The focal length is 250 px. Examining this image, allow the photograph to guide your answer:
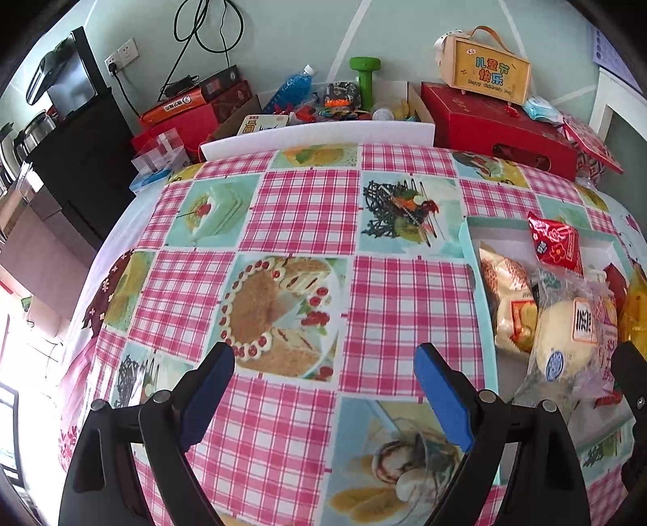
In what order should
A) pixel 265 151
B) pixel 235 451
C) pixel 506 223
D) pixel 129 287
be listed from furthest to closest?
pixel 265 151 → pixel 129 287 → pixel 506 223 → pixel 235 451

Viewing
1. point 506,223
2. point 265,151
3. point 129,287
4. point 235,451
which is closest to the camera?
point 235,451

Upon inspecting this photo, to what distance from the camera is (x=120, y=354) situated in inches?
8.39

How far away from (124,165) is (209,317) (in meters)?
0.624

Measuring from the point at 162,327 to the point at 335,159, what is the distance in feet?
0.961

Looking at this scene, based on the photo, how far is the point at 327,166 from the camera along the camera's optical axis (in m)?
0.296

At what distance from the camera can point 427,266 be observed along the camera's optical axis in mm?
219

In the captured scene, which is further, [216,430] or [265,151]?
[265,151]

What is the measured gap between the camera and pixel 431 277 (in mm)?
211

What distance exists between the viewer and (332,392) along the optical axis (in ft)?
0.564

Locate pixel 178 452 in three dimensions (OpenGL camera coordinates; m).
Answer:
(-0.037, -0.045, -0.045)

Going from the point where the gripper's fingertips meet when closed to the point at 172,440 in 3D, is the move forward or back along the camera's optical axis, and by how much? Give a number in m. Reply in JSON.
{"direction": "back", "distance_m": 0.083}

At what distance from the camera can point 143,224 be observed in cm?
32.6

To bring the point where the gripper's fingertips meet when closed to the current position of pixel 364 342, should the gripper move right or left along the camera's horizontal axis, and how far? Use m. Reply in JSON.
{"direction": "right", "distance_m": 0.033}

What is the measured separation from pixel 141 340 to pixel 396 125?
44.4 cm

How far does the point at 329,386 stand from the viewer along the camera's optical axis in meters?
0.175

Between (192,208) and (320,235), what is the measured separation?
0.195 metres

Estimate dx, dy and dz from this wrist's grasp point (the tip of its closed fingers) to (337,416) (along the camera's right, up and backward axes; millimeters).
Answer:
(11, -66, -31)

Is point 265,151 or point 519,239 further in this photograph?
point 265,151

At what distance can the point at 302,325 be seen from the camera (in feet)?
0.672

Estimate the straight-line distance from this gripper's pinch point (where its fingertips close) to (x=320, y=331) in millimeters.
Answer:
69

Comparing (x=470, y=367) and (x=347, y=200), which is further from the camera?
(x=347, y=200)

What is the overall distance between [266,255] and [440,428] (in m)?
0.224

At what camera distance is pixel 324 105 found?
1.548ft

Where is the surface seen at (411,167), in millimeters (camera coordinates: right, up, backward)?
(113, 142, -280)

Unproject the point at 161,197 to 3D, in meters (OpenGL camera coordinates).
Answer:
(-0.268, 0.135, -0.335)

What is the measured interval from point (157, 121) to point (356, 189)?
574 millimetres
